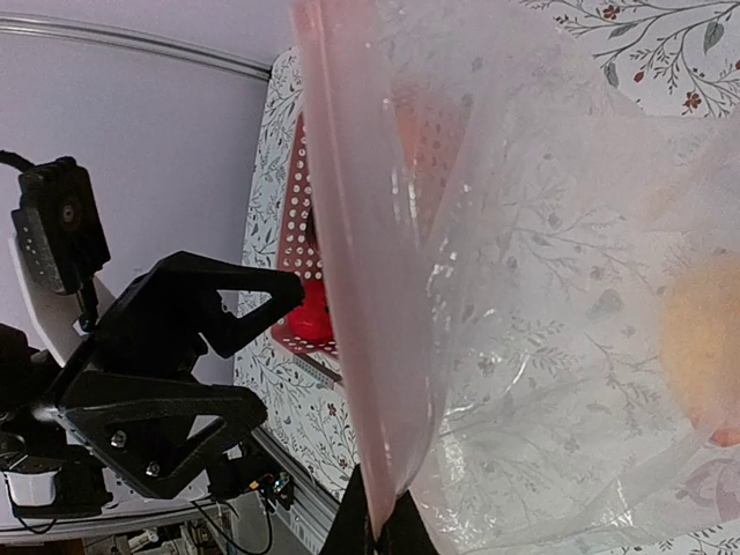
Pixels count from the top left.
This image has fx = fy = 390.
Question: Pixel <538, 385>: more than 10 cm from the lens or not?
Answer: Yes

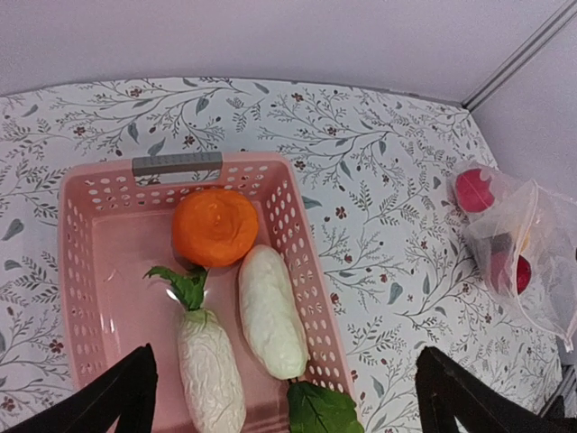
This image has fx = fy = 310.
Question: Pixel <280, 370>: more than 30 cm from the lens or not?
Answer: No

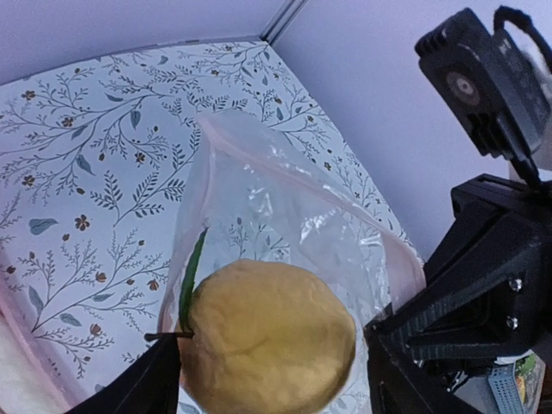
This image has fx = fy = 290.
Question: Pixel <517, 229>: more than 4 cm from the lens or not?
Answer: Yes

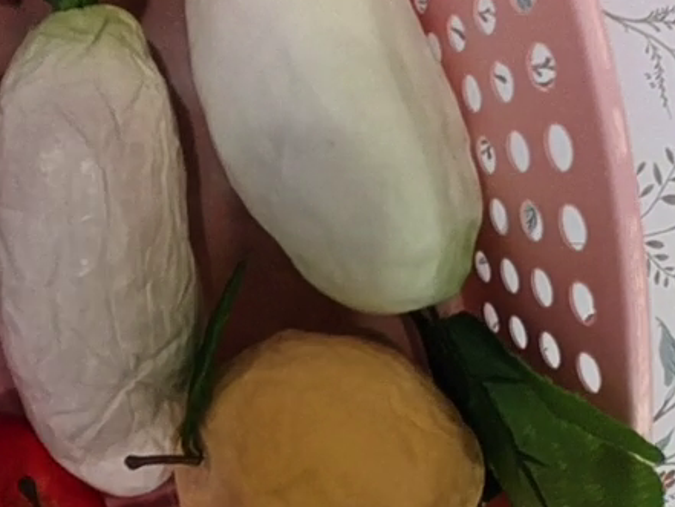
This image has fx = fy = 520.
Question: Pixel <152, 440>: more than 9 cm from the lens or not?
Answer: Yes

